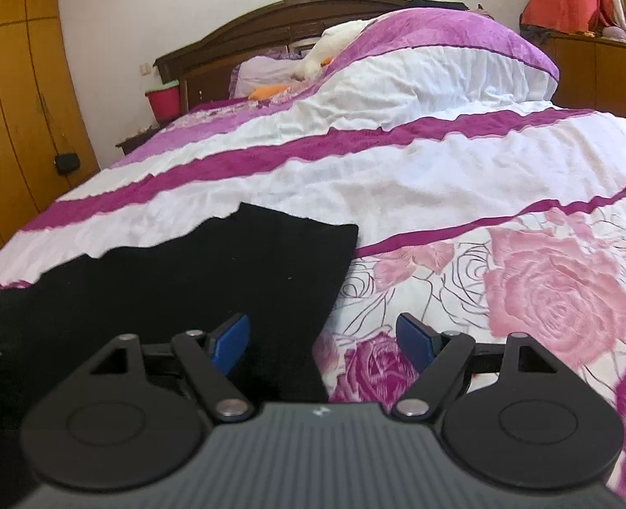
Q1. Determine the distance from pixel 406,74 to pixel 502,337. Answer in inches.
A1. 25.1 in.

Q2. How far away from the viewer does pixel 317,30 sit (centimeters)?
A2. 157.7 cm.

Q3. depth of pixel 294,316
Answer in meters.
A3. 0.187 m.

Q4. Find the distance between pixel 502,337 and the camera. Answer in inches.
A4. 5.7 in.

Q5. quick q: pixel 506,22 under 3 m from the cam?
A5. Yes.

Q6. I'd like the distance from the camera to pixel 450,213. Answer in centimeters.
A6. 24.0 cm.

